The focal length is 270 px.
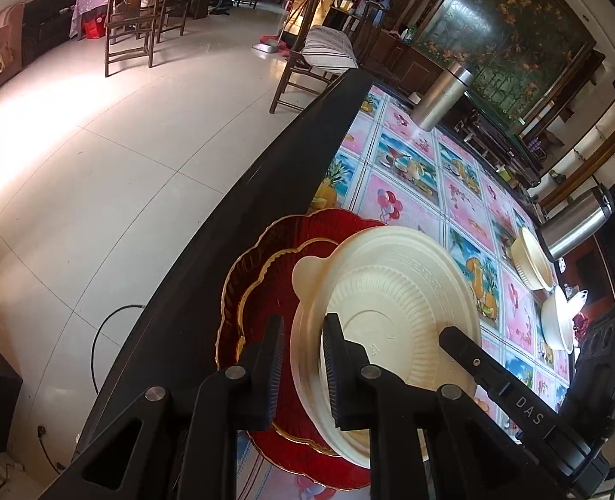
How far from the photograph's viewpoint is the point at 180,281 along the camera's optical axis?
177 mm

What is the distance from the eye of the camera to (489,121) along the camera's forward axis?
1.449 metres

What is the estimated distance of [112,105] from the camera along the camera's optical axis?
3.878 ft

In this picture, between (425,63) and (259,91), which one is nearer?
(259,91)

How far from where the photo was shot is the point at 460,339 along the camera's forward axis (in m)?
0.157

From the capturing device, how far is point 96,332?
690 millimetres

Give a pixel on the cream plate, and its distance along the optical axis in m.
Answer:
(401, 306), 0.174 m

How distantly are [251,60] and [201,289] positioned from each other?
2662mm

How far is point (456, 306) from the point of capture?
0.168 meters

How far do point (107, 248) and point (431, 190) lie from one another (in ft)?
3.615

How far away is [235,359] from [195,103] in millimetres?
1788

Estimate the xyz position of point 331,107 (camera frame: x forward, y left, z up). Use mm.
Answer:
(396, -41, 237)

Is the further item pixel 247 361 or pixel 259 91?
pixel 259 91

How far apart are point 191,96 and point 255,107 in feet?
1.522

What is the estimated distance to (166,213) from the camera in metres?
1.020

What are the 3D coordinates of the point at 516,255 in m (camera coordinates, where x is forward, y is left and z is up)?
(0.394, -0.404, -0.010)

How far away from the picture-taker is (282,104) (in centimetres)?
175.7

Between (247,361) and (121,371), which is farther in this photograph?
(121,371)
